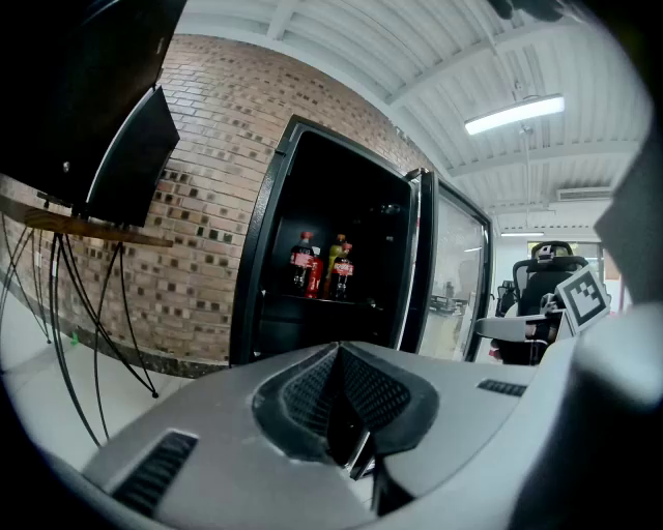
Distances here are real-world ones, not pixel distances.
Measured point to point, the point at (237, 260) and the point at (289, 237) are 37.4 cm apart.
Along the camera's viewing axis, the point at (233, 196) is 69.8 cm out.
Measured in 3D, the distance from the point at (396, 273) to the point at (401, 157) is 160.4 cm.
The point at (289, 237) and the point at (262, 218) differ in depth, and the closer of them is the point at (262, 218).
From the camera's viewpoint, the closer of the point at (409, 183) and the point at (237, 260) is the point at (409, 183).
